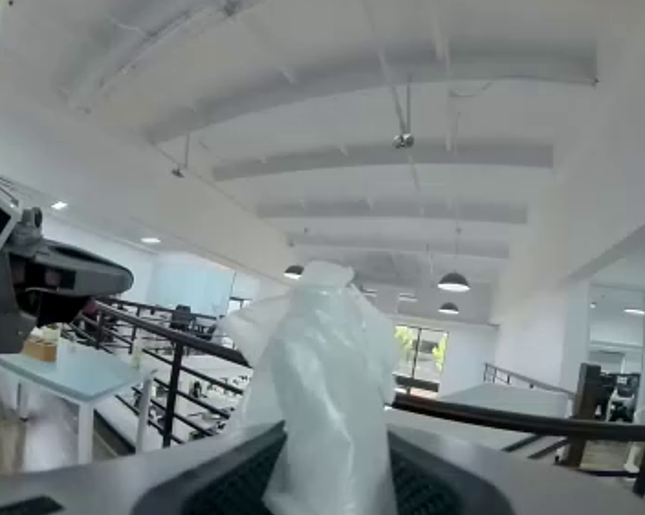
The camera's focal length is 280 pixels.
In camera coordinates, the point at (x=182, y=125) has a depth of 132.4 in.
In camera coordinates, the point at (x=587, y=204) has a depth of 75.9 in.
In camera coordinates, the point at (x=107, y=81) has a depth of 90.7 in.
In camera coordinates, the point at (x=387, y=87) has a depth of 90.1 in.
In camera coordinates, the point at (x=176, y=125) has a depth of 134.2 in.
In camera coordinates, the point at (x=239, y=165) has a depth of 180.9 in.
